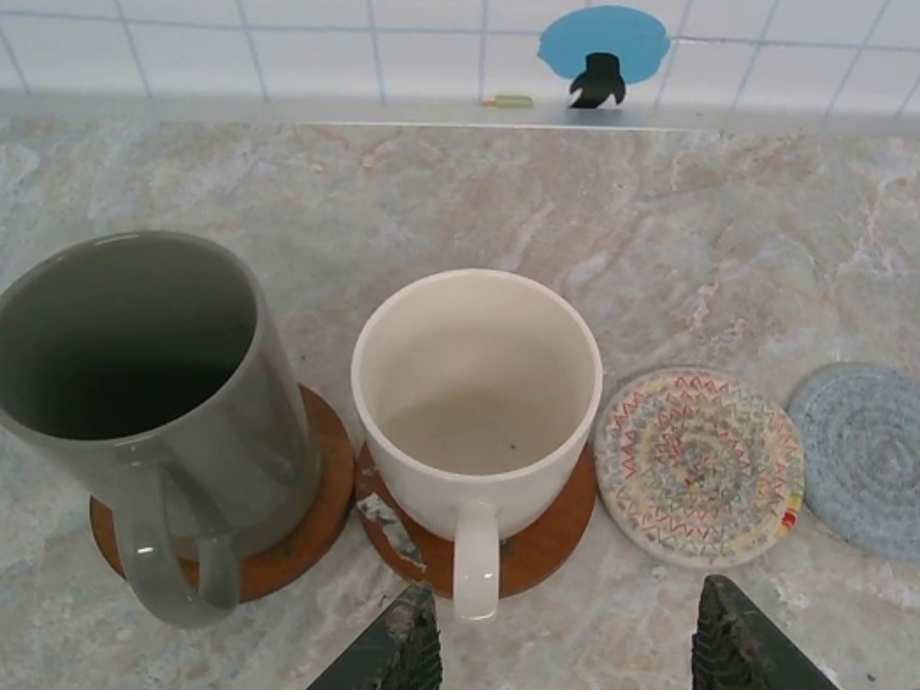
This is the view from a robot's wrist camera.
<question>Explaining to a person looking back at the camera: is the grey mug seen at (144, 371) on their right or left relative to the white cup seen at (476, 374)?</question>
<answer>Right</answer>
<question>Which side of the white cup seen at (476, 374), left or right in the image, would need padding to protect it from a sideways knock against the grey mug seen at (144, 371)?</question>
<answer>Left</answer>
